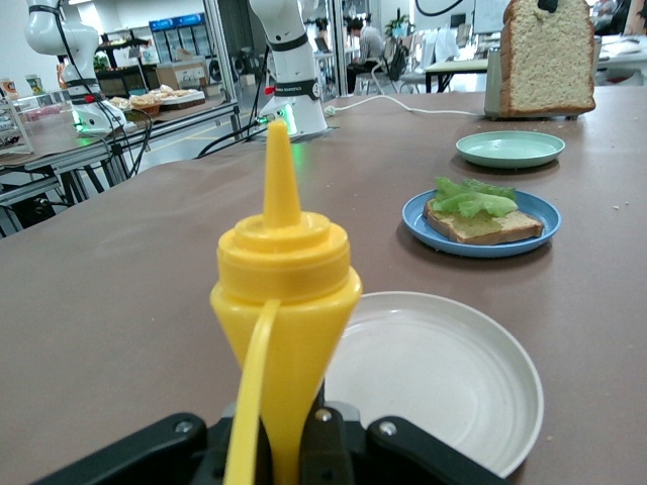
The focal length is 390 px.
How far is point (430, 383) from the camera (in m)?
0.309
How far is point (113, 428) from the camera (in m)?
0.306
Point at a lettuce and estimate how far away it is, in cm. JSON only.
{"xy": [463, 199], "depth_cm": 51.0}
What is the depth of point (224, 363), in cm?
35.9
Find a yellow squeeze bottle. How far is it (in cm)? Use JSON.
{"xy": [284, 258], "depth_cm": 9.9}
